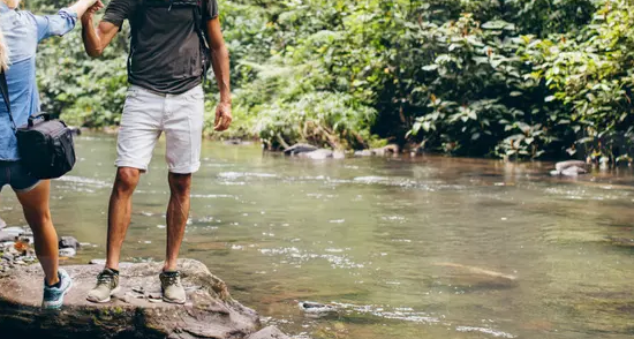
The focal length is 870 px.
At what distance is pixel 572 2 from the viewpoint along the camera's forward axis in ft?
51.4

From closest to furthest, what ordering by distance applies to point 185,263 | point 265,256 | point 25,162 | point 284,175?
point 25,162
point 185,263
point 265,256
point 284,175

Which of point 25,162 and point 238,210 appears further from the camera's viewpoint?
point 238,210

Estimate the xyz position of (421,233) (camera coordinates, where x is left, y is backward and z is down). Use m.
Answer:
(-0.94, -8.08, 0.58)

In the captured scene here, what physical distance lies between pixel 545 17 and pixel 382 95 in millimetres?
3461

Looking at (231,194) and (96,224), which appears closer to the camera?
(96,224)

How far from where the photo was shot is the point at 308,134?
18.1 meters

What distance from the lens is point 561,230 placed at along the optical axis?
27.2ft

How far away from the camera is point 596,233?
319 inches

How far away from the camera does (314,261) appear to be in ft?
22.2

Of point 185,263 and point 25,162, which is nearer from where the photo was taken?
point 25,162

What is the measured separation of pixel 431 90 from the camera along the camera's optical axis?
657 inches

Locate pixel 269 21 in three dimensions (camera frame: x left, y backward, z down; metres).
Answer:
(1.34, -24.39, -4.14)

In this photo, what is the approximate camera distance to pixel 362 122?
17.7 metres

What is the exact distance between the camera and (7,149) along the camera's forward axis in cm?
375

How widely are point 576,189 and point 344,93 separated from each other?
794 cm

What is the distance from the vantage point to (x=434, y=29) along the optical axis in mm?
16424

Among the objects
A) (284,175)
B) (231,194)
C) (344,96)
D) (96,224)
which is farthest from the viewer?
(344,96)

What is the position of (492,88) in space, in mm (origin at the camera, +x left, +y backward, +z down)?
(-3188, -16347, -1487)

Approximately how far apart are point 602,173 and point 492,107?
3031mm

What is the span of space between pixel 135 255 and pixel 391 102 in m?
11.5

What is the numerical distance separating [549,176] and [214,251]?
23.5ft

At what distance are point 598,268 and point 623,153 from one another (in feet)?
26.7
